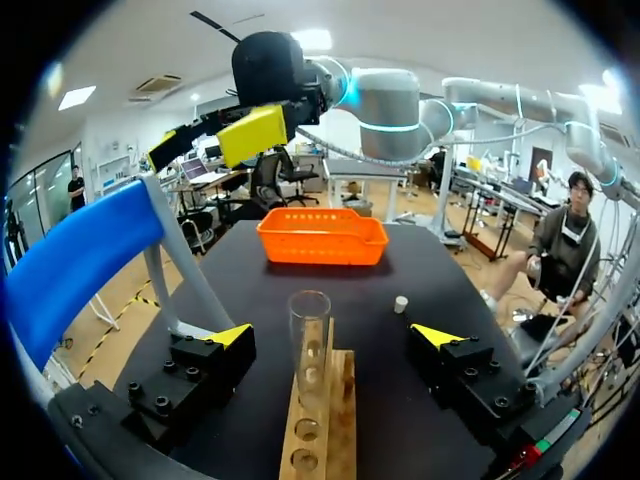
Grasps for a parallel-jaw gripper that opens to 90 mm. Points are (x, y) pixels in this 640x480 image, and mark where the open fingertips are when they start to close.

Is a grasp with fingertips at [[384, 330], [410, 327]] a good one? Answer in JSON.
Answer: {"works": false, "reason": "misses"}

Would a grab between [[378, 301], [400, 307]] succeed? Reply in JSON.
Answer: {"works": false, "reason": "finger_hits_object"}

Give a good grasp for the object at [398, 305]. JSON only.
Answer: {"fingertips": [[388, 305], [410, 311]]}

